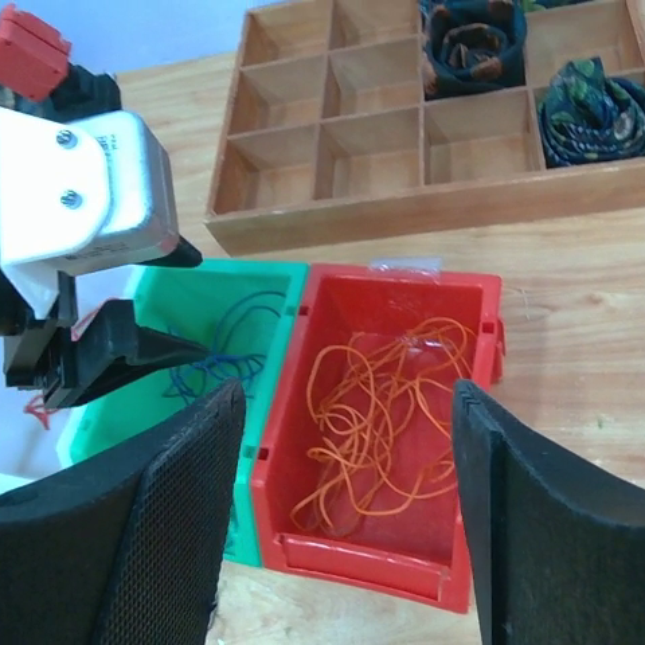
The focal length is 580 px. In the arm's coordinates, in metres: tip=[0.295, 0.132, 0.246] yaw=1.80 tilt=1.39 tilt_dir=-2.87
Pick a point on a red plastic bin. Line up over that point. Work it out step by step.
Red plastic bin: pixel (399, 558)
Going straight down, the gripper lands at: (453, 541)
Error right in the image ≈ -0.025 m
Error up in the image ≈ -0.015 m
Image right, in the arm's axes = (cos(yaw), sin(yaw)) = (cos(1.80), sin(1.80)) = (-0.227, 0.974)
Image up, in the arm's axes = (-sin(yaw), cos(yaw)) = (-0.974, -0.227)
Move = error right × image right + error up × image up = -0.025 × (-0.227, 0.974) + (-0.015) × (-0.974, -0.227) = (0.020, -0.021) m
Goal = tip + move = (0.295, 0.132) + (0.020, -0.021) = (0.315, 0.111) m
Distance to move = √(0.020² + (-0.021)²) = 0.029 m
Lined up already (within 0.02 m)? 0.029 ≥ 0.02, so no
